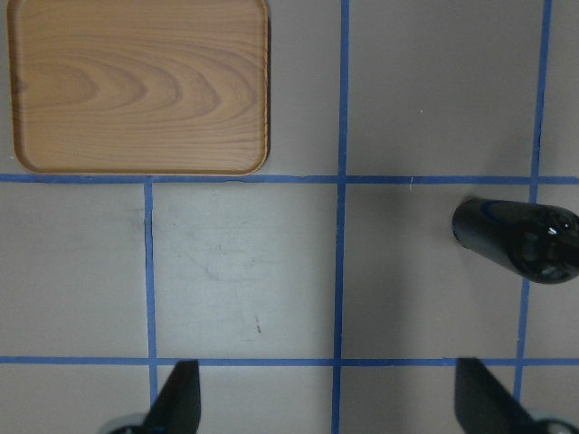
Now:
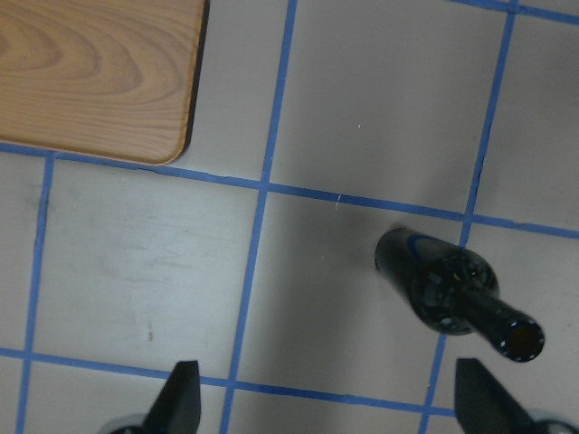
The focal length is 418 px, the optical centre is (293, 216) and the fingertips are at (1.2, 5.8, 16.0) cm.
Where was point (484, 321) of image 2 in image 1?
out of view
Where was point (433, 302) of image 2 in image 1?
[534, 256]
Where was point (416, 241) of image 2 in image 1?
[490, 208]
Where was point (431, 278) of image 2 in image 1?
[527, 237]
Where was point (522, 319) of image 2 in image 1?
out of view
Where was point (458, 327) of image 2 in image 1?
[556, 275]
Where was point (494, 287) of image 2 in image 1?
out of view
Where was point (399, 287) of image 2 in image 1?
[491, 249]
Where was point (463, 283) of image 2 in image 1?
[560, 235]
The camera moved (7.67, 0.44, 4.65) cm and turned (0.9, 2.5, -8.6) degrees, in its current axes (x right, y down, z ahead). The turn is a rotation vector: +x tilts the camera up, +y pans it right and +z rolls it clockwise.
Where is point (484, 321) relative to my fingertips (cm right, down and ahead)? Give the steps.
In image 1: out of view, so can't triangulate
Depth by eye ≈ 26.5 cm
Right of the camera = (x - centre x) * depth / focal length = (484 - 293) * 26.5 / 418 = 12.1 cm
Down from the camera = (y - centre y) * depth / focal length = (321 - 216) * 26.5 / 418 = 6.7 cm
Offset = (right, down, depth) - fingertips = (12.1, 6.7, 26.5) - (1.2, 5.8, 16.0) = (10.9, 0.9, 10.5) cm
Between the fingers? no
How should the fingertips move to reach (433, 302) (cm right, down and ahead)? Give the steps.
In image 1: (534, 256)
Lens distortion: small
With the camera's turn undone = (534, 256) rotated by (-0.9, -2.5, 8.6) degrees = (502, 295)
Disparity in x = 502 - 433 = 69 px
Pixels from centre = 502 - 293 = 209 px
Depth = (focal length * move right - pixels from centre * move ahead) / disparity = (418 * 7.67 - 209 * 4.65) / 69 = (3206.06 - 971.85) / 69 = 2234.21 / 69 = 32.4 cm
Right of the camera = (x - centre x) * depth / focal length = (433 - 293) * 32.4 / 418 = 10.9 cm
Down from the camera = (y - centre y) * depth / focal length = (302 - 216) * 32.4 / 418 = 6.7 cm
Offset = (right, down, depth) - fingertips = (10.9, 6.7, 32.4) - (1.2, 5.8, 16.0) = (9.7, 0.9, 16.4) cm
Between the fingers? no
